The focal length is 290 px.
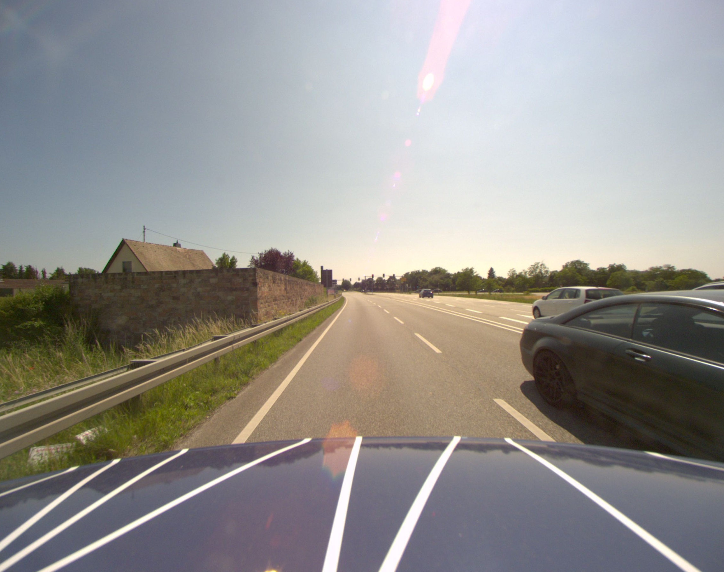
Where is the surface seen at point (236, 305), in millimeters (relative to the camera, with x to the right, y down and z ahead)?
(-4250, 660, 9721)

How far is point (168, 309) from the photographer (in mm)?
10569

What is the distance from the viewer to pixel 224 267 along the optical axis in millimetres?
40276

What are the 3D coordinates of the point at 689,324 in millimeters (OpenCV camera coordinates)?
(3285, 383, 2940)

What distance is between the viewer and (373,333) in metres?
10.9

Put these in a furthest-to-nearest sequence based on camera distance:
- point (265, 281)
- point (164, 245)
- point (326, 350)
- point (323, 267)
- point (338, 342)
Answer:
point (323, 267), point (164, 245), point (265, 281), point (338, 342), point (326, 350)

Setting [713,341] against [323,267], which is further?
[323,267]

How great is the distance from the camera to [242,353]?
230 inches

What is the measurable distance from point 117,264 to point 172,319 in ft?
95.7

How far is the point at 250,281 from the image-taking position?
954 cm

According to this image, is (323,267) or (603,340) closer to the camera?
(603,340)

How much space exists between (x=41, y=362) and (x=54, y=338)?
2746mm

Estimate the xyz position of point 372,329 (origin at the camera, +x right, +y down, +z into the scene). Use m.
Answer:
(0.42, 1.83, 12.11)

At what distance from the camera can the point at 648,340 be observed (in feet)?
11.8

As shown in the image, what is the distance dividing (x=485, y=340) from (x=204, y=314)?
31.0 feet

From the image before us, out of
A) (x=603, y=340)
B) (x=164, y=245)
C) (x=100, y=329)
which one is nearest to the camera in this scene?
(x=603, y=340)

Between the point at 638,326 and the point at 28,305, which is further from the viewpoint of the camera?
the point at 28,305

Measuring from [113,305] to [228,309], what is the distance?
5.48 meters

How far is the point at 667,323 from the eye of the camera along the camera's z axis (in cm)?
293

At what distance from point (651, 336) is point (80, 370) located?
12.3m

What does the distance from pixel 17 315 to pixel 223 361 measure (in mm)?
12223

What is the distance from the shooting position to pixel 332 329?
40.3 ft

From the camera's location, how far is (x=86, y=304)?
11753 millimetres
